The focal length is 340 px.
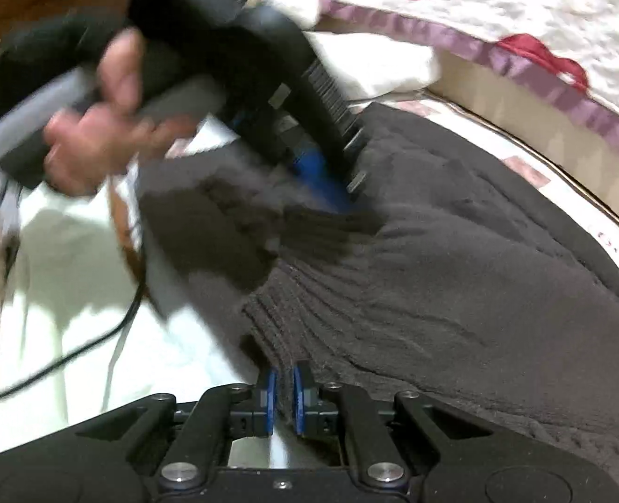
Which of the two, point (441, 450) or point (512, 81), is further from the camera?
point (512, 81)

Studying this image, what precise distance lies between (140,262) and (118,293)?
0.086 ft

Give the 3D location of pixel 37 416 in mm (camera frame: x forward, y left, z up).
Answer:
(125, 143, -84)

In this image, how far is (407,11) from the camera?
1.588 feet

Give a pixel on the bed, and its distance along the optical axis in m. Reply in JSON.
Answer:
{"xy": [66, 295], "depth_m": 0.183}

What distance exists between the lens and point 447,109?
0.490 metres

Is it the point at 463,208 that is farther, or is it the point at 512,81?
the point at 512,81

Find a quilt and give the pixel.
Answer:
[519,25]

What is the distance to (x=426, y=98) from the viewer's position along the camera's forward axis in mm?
512

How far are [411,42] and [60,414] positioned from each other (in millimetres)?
663

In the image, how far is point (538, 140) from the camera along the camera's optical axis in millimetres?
421

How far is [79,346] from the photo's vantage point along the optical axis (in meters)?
0.160

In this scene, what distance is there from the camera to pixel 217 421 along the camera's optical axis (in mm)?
68

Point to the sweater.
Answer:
(449,295)

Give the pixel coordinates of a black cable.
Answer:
(67,357)

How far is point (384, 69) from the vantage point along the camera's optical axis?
1.487ft

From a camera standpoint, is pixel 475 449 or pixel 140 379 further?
pixel 140 379

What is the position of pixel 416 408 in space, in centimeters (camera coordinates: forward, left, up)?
(7.6, -2.7, -3.8)

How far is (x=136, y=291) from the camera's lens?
189 millimetres

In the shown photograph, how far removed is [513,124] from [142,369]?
56.3cm

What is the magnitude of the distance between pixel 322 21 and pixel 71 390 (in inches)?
31.00
